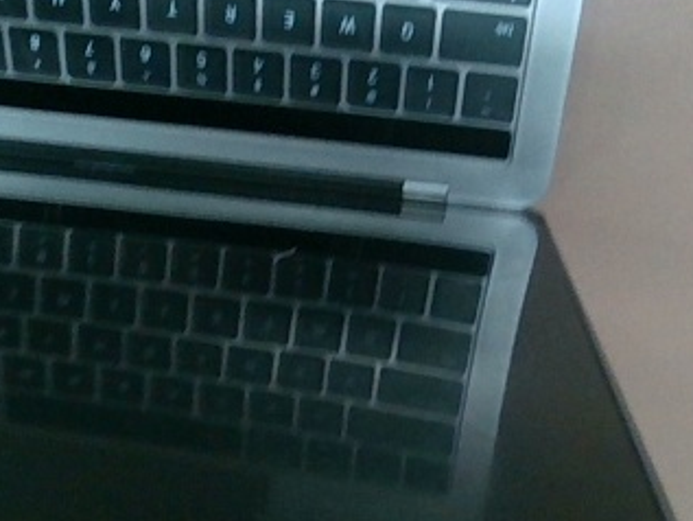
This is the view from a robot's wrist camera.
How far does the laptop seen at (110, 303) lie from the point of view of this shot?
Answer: 21.6 centimetres
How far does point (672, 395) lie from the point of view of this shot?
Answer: 32.1 centimetres
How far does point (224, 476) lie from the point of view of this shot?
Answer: 15.3 centimetres
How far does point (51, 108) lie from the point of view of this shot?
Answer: 29.7 centimetres
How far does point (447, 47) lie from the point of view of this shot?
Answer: 27.0 centimetres
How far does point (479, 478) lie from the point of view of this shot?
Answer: 15.4 centimetres
